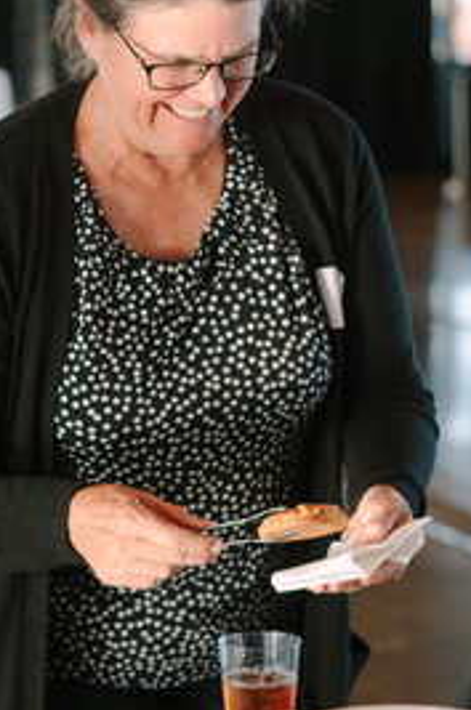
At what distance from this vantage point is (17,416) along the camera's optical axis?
6.24 feet

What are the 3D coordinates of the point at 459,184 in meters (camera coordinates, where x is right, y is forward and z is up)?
(2.25, 17.13, 1.71)

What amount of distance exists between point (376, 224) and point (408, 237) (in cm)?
1044

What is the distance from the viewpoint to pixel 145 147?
6.16 ft

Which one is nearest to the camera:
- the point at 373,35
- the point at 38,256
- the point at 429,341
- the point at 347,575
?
the point at 347,575

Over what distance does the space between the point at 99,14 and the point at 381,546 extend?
2.11 ft

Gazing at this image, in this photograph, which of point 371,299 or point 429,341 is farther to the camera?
point 429,341

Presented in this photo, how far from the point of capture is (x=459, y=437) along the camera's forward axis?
6.50 m

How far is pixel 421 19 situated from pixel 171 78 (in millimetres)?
17367

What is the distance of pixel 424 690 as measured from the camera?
415 centimetres

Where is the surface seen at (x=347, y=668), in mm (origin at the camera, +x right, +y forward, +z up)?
(140, 2109, -394)

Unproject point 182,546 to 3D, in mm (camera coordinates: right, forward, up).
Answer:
(-51, 1613, -183)

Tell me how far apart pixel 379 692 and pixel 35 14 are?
1094 centimetres

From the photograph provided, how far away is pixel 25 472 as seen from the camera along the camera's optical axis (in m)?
1.92

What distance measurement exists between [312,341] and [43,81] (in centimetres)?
1317

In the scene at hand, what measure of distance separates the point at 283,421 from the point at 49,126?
44cm

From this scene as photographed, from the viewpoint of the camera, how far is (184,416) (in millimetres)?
1944

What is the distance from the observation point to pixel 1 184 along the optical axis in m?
1.89

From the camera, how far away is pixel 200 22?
68.6 inches

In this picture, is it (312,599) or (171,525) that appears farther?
(312,599)

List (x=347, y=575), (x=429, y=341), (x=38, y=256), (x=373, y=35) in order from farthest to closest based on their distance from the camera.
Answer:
1. (x=373, y=35)
2. (x=429, y=341)
3. (x=38, y=256)
4. (x=347, y=575)

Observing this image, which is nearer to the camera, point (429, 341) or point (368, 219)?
point (368, 219)

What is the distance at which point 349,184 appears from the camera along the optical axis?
2073 mm
